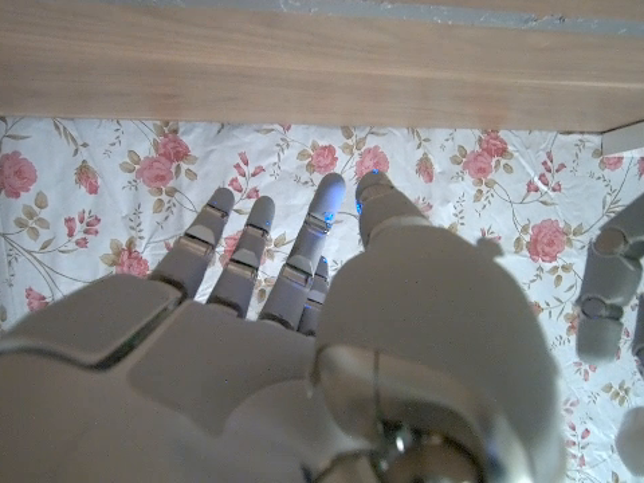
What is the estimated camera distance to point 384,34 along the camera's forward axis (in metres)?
0.30

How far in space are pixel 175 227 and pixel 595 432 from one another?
91.1cm

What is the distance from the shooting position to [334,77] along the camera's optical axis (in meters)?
0.37

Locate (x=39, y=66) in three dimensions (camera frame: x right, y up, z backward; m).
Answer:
(-0.305, 0.174, -0.302)

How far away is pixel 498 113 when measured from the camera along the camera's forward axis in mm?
519

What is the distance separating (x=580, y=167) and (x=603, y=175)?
0.05 metres

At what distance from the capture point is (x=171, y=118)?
0.45 meters

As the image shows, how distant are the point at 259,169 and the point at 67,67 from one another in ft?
0.90

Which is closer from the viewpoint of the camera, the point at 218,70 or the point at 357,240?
the point at 218,70

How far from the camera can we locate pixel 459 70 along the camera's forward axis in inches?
14.62

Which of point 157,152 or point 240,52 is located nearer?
point 240,52

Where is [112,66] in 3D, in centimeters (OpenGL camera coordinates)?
(-22.9, 17.6, -31.1)

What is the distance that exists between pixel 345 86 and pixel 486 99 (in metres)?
0.22

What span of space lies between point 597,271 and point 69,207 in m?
0.64

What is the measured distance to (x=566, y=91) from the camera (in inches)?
17.79

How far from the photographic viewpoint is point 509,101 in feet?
1.55

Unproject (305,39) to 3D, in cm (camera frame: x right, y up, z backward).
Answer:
(-1.8, 18.0, -29.5)

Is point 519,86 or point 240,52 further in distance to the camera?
point 519,86

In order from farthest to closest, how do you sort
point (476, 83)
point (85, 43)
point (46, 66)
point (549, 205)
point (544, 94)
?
1. point (549, 205)
2. point (544, 94)
3. point (476, 83)
4. point (46, 66)
5. point (85, 43)

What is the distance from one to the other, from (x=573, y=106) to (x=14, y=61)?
0.75 m

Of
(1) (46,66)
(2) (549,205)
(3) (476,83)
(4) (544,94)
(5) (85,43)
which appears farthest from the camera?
(2) (549,205)

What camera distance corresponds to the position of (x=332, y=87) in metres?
0.39

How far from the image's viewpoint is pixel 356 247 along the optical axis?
559mm
